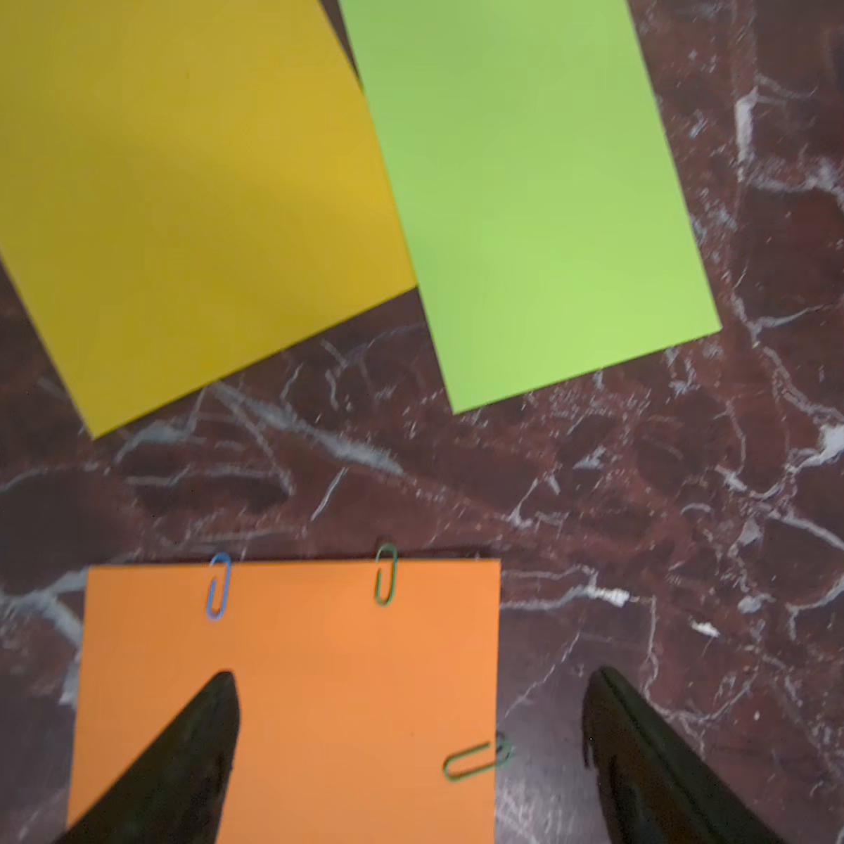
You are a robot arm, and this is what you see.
Toward the blue paperclip located at [220, 558], the green paperclip located at [501, 743] must move in the image in this vertical direction: up.
Since the blue paperclip located at [220, 558] won't move, the green paperclip located at [501, 743] must go to the left in the image to meet it.
